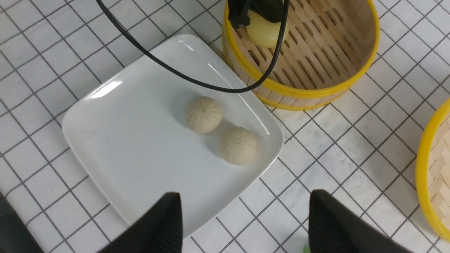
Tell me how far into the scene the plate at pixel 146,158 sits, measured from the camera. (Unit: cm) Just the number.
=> 44.3
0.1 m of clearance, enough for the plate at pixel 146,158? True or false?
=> False.
